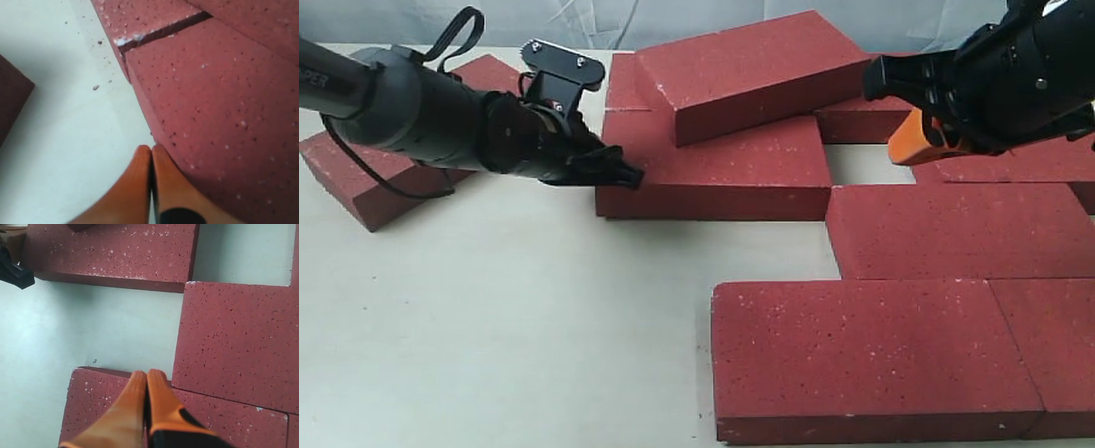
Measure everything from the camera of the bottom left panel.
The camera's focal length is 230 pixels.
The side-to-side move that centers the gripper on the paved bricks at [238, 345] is 93 mm right.
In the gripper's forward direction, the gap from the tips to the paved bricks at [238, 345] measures 110 mm.
